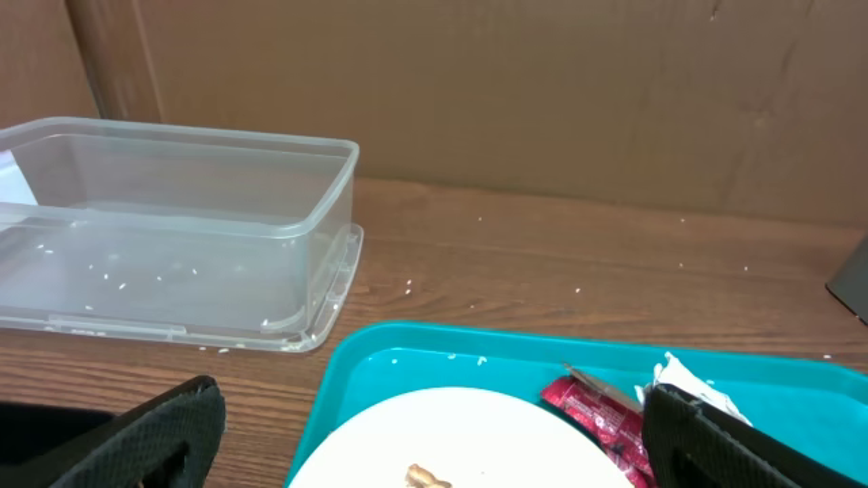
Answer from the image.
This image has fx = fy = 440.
range to the white plate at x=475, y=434 from gripper tips - 19 cm
range to the teal tray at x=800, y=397 from gripper tips - 36 cm
range to the red wrapper at x=610, y=420 from gripper tips - 22 cm
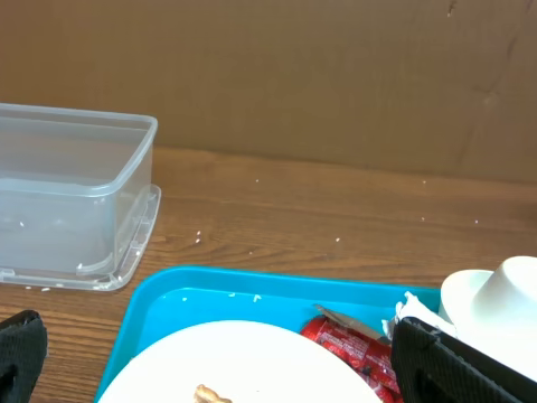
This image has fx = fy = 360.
range to the white plate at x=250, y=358 from gripper tips - 19 cm
range to the tray at x=190, y=296 from gripper tips - 24 cm
range to the red wrapper at x=355, y=347 from gripper tips - 22 cm
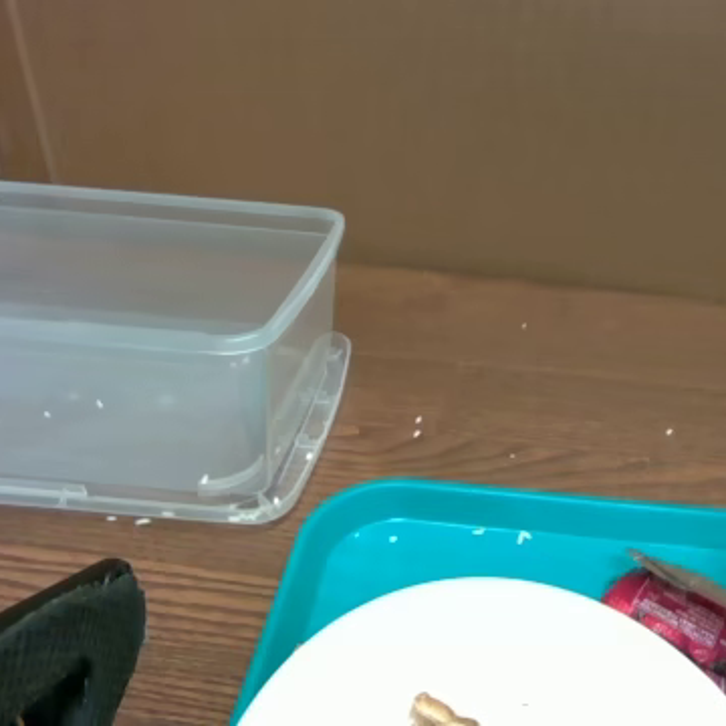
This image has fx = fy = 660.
range to the teal tray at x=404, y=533 from gripper tips - 24 cm
range to the red wrapper at x=700, y=626 from gripper tips - 22 cm
range to the white plate at x=533, y=658 from gripper tips - 19 cm
